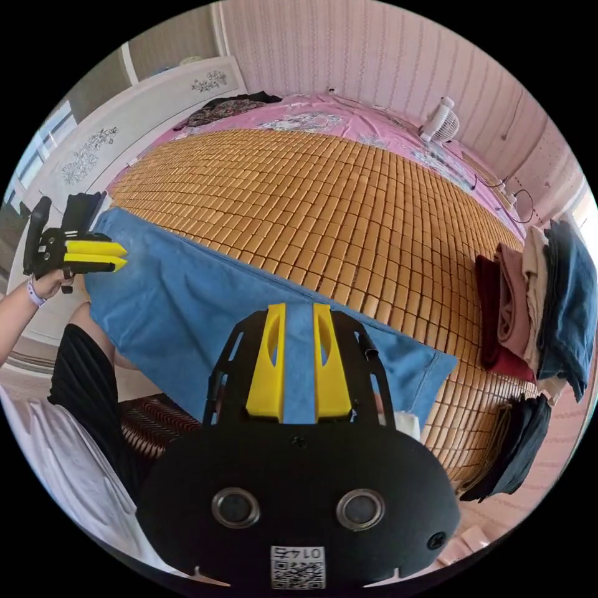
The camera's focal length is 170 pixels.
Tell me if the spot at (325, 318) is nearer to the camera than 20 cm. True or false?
True
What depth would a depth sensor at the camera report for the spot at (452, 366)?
21.6 cm
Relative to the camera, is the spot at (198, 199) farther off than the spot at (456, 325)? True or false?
True
